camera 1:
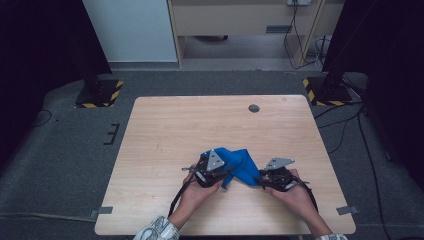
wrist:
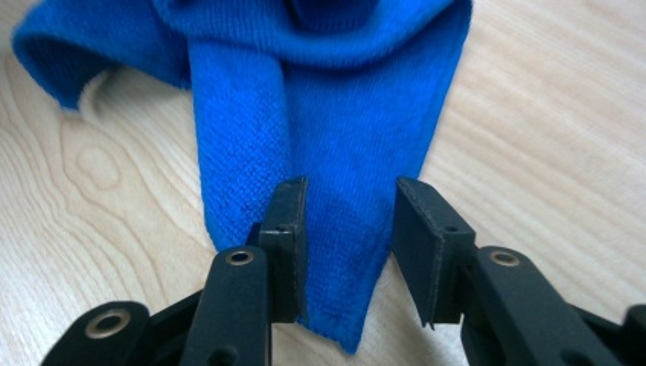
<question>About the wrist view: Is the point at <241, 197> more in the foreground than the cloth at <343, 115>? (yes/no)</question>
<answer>yes</answer>
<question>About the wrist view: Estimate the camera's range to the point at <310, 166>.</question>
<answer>12.7 centimeters</answer>
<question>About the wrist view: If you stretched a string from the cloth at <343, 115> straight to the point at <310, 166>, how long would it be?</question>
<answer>2.8 centimeters</answer>
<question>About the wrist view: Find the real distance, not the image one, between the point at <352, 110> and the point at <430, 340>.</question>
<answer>8.9 centimeters</answer>
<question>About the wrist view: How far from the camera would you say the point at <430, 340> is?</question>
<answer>10.0 centimeters</answer>
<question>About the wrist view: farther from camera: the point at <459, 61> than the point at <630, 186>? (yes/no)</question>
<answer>yes</answer>
